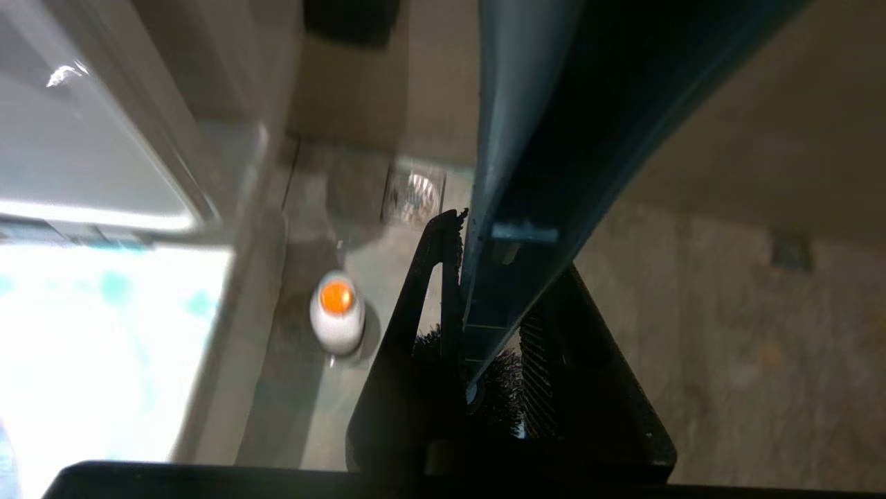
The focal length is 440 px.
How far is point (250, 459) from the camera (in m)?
0.596
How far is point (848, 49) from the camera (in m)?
0.441
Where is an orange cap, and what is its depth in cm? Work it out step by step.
Position in the image: (336, 293)
Edges: (320, 297), (354, 297)
Apparent size = 354 - 320 = 34 px
Actual size ≈ 3.5 cm
Distance = focal length * actual size / apparent size = 440 * 3.5 / 34 = 45.3 cm
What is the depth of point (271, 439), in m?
0.604
